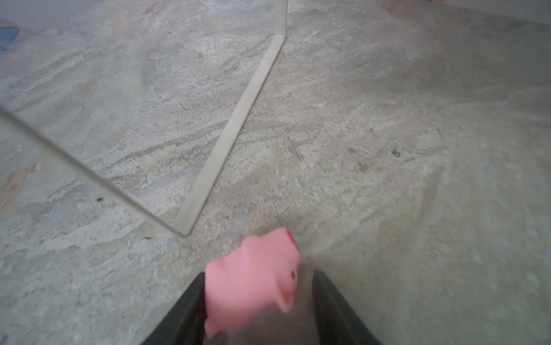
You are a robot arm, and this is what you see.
gap fingertips the pink pig at (253, 274) (centimetres): 2.0
